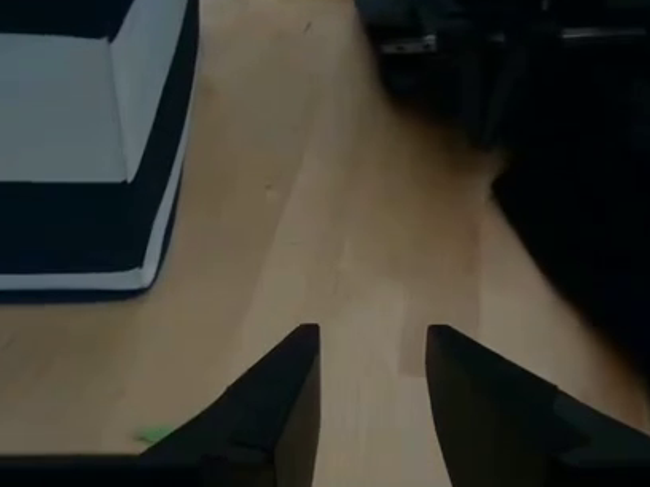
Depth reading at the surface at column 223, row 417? That's 6.6cm.
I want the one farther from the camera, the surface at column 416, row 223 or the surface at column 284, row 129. The farther one is the surface at column 284, row 129.
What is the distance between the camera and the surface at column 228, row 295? Depth: 29.6cm.
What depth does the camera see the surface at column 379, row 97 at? I'd estimate 44.9cm.
